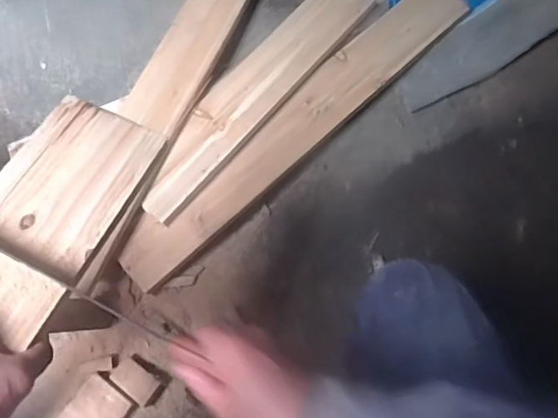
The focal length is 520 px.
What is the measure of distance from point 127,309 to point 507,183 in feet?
2.436

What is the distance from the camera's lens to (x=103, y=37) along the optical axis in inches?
41.79

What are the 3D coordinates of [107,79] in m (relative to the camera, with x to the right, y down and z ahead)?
(-0.362, -0.272, 1.049)

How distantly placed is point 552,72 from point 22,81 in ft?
3.885

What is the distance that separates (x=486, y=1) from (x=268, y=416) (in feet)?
3.364

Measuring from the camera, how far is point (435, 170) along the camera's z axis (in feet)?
3.374

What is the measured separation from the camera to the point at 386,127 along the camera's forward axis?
1.058 m

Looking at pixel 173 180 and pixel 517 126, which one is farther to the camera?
pixel 517 126

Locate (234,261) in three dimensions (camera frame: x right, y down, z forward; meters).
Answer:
(-0.083, 0.094, 0.962)

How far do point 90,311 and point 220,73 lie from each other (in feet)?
1.683

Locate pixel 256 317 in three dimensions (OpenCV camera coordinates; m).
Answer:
(-0.041, 0.188, 0.932)

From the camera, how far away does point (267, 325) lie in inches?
36.57

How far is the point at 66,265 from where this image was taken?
1.510 ft

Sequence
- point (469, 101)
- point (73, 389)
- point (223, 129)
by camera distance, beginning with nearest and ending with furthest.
point (73, 389), point (223, 129), point (469, 101)

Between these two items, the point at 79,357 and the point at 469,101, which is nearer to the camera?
the point at 79,357

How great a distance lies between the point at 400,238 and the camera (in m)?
1.011

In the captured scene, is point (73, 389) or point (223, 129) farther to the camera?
point (223, 129)

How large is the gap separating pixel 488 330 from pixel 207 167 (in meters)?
0.573

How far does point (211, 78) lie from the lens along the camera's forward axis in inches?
39.85

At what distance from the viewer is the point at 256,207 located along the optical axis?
3.243 ft

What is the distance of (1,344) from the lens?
42.6 centimetres

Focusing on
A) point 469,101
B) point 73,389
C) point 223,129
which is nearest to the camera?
point 73,389

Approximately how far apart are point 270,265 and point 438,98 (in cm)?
48.6
